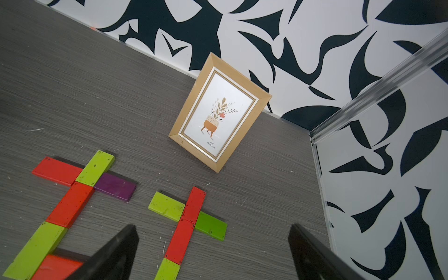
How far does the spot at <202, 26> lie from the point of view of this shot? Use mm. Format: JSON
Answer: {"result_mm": 442}
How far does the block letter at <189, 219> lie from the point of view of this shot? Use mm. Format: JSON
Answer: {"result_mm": 283}
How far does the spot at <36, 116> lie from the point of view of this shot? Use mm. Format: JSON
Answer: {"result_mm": 292}
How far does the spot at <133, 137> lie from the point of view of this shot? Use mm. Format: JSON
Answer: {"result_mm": 339}
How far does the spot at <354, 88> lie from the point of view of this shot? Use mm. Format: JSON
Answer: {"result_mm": 490}
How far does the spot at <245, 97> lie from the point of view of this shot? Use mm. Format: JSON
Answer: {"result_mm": 312}
